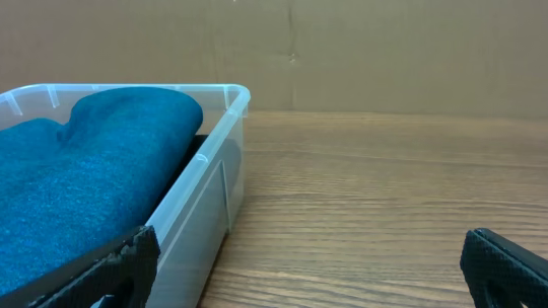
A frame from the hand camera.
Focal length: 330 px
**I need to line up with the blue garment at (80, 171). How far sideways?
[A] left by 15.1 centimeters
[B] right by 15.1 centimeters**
[A] left by 15.1 centimeters

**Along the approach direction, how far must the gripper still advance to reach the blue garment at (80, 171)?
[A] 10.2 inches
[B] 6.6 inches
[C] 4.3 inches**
[C] 4.3 inches

